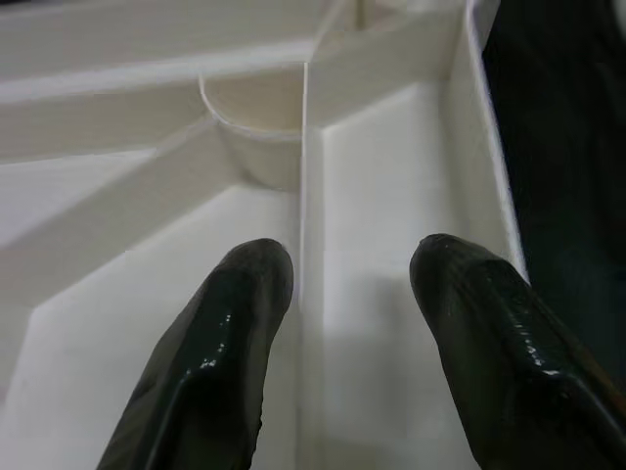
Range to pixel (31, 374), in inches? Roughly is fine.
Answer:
6 in
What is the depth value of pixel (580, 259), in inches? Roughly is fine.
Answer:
5 in
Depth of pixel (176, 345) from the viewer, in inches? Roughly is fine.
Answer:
2 in
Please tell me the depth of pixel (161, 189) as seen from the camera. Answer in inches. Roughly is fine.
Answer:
6 in
